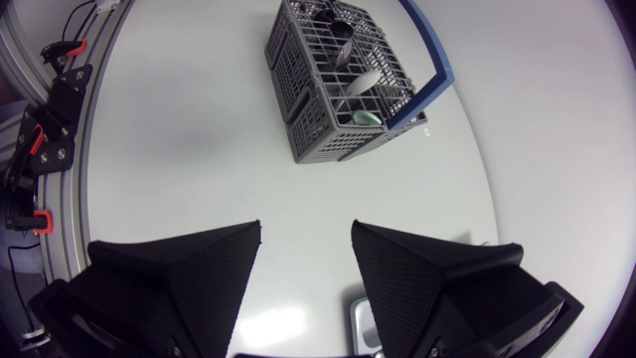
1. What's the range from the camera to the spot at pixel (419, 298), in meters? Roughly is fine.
0.05 meters
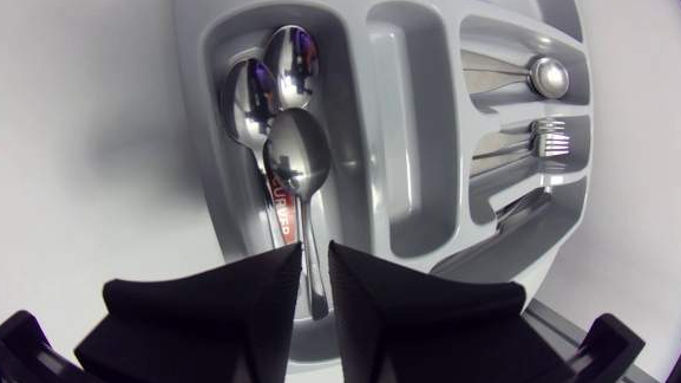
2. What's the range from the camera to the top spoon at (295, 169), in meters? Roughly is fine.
0.11 meters
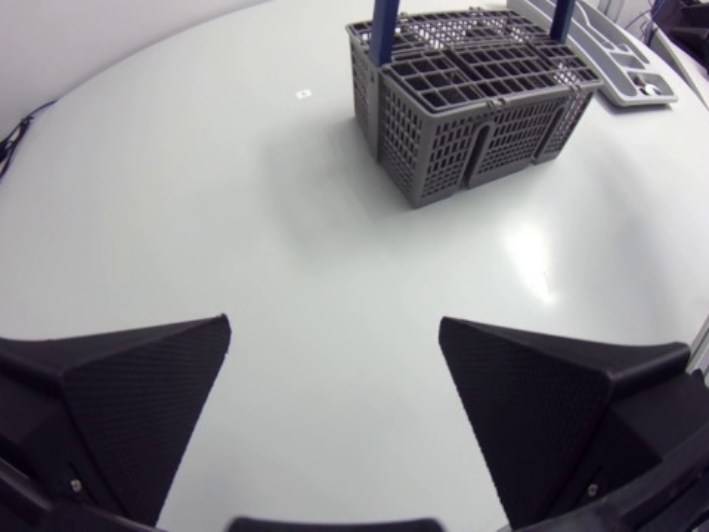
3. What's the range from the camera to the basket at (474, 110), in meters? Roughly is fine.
0.20 meters
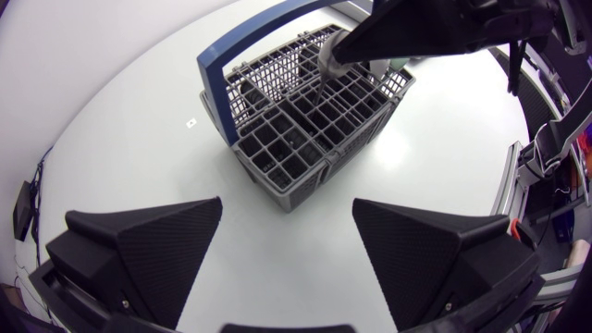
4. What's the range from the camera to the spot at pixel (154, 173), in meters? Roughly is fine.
0.30 meters
